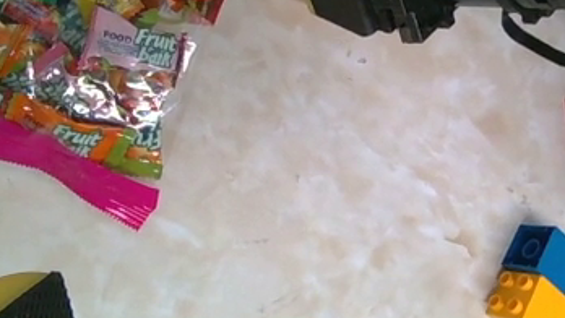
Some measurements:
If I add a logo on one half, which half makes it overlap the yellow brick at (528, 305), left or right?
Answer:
Right.
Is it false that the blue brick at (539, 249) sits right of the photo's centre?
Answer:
No.
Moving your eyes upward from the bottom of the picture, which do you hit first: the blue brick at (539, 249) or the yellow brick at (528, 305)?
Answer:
The yellow brick.
